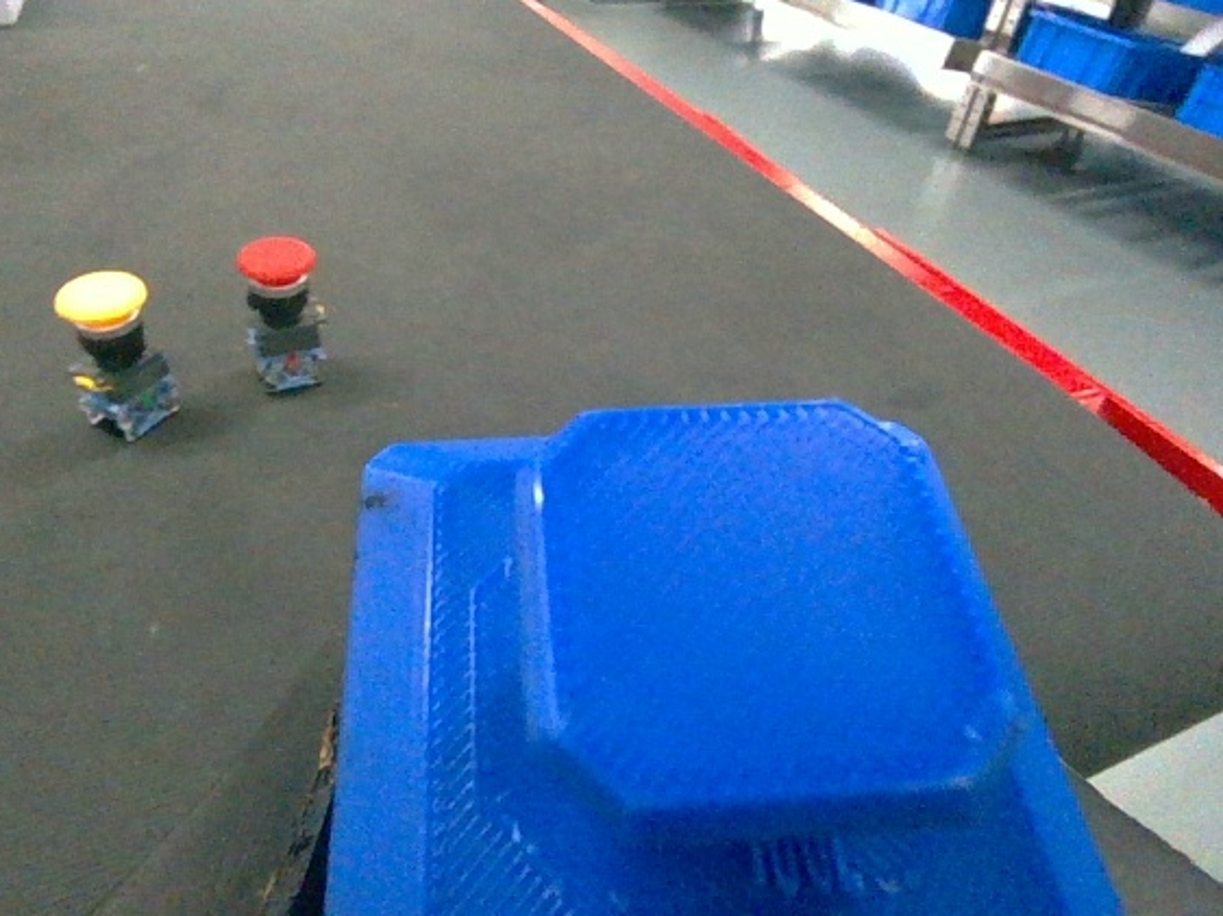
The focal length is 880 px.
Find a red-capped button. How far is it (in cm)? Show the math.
Position in the image: (277, 262)
Edges: (238, 262), (316, 262)
Size in the image = 316 - 238 = 78 px
Physical size ≈ 3.8 cm
Distance from the camera = focal length * physical size / size in the image = 880 * 3.8 / 78 = 42.9 cm
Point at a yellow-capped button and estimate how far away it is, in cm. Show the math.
Position in the image: (99, 301)
Edges: (55, 302), (142, 302)
Size in the image = 142 - 55 = 87 px
Physical size ≈ 3.8 cm
Distance from the camera = focal length * physical size / size in the image = 880 * 3.8 / 87 = 38.4 cm
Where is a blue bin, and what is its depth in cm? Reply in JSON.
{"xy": [712, 655], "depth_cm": 6.2}
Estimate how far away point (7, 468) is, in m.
0.418
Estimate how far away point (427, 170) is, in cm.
74.0
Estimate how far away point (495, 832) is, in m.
0.062
